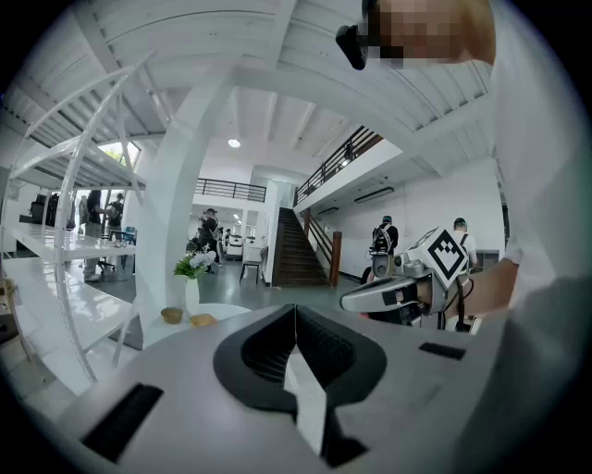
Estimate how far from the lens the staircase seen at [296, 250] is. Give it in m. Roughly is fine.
3.79
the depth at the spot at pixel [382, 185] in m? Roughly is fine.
3.07
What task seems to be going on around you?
Handling or demonstrating hand-held grippers
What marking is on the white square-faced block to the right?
It has a black square with a blocky white pattern inside, like a fiducial marker.
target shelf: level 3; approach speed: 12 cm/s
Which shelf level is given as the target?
The target shelf is level 3.
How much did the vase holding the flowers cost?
I can't tell the vase's price from this photo.
